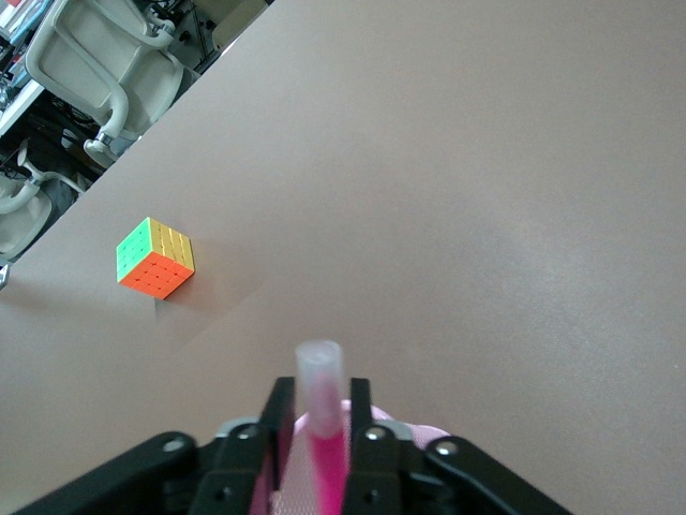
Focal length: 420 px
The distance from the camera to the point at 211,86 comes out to 67 cm.
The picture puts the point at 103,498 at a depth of 9 cm.
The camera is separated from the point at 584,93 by 31 cm.
